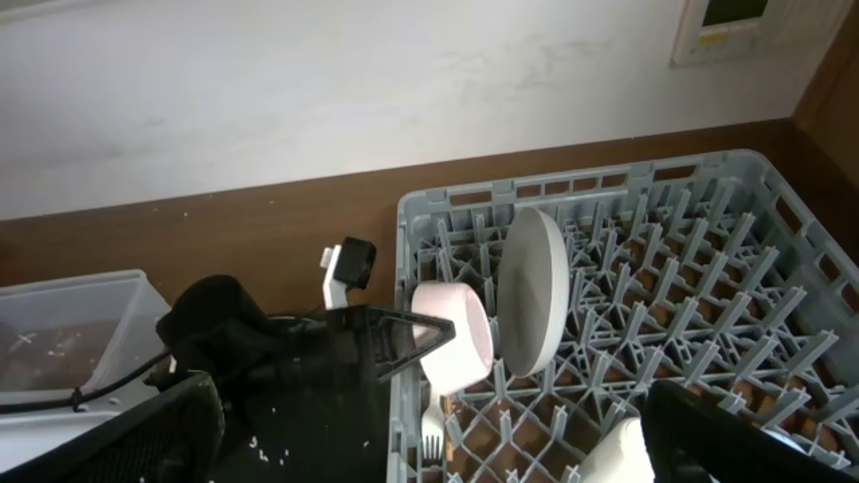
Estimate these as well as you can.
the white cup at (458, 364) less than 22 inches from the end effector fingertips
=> Yes.
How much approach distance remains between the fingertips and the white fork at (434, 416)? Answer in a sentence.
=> The fingertips would draw even with the white fork at (434, 416) after a forward move of 29.5 centimetres.
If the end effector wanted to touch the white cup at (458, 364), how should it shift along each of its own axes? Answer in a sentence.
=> Using the gripper's own axes, the move from the fingertips to the white cup at (458, 364) is 3.3 centimetres right, 23.8 centimetres down and 29.3 centimetres forward.
